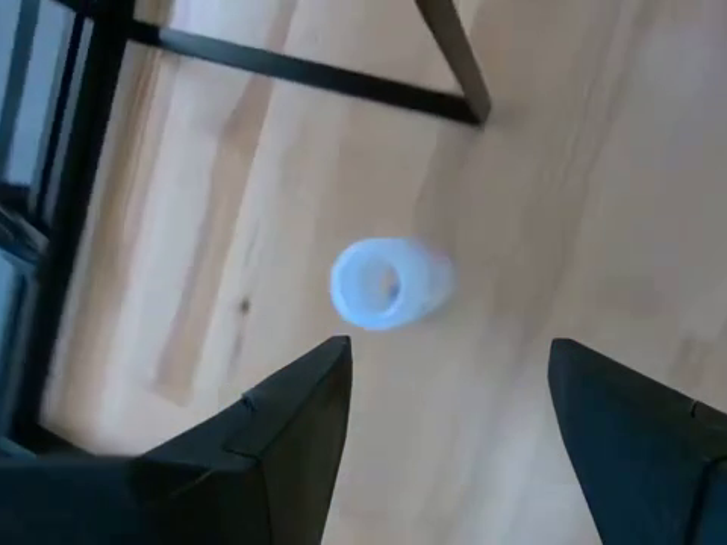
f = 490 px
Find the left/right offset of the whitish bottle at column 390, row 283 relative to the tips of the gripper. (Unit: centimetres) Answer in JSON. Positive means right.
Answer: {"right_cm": -2.3}
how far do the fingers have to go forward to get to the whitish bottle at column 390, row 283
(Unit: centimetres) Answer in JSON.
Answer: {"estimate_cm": 12.5}
